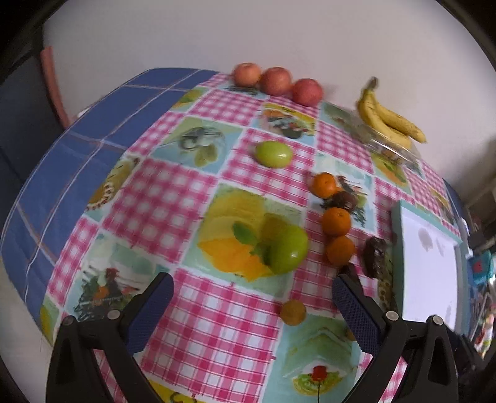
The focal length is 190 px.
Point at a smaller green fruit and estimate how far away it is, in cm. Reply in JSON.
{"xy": [273, 154], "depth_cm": 24.0}
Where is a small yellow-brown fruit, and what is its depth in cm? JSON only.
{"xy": [293, 312], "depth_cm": 16.3}
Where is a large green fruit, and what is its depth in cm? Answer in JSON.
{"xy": [287, 250], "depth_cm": 18.0}
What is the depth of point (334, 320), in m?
0.179
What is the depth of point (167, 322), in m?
0.156
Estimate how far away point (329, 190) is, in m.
0.236
